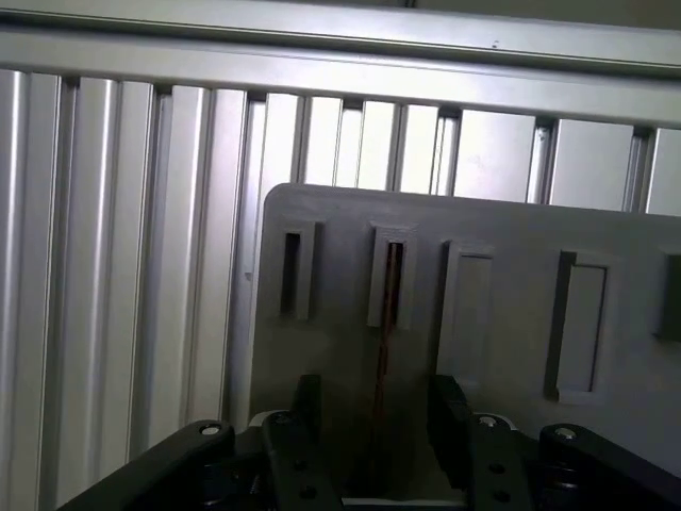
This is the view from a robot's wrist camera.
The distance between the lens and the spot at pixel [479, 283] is 161mm.
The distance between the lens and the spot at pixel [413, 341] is 164mm.
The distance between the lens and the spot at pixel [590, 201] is 168mm.
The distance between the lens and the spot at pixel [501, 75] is 169mm.
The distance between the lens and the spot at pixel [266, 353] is 168mm.
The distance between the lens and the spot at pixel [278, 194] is 163mm.
